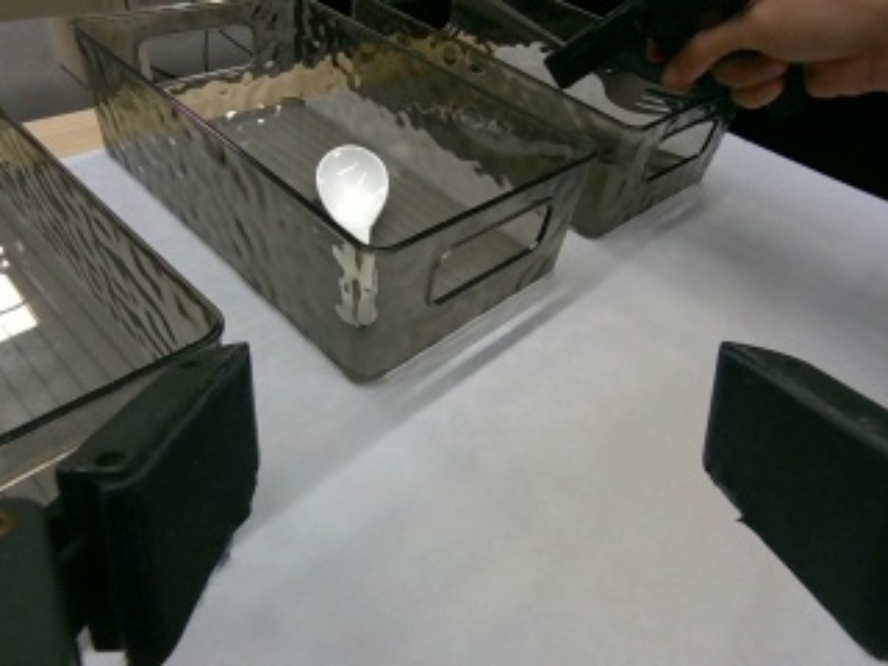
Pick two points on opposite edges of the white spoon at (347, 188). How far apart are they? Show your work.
True span: about 4.4 cm
Opposite edges: (313, 175), (383, 202)
Span in pixels = sqrt((383 - 313)^2 + (202 - 175)^2) = 75 px
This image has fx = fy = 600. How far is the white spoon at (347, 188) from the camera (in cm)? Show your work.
Distance = focal length * true span / span in pixels = 600 * 4.4 / 75 = 35.2 cm
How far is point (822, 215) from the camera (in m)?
0.451
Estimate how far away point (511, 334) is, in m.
0.307
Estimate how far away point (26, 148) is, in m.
0.247
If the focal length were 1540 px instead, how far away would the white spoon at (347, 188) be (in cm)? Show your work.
Distance = focal length * true span / span in pixels = 1540 * 4.4 / 75 = 90.3 cm
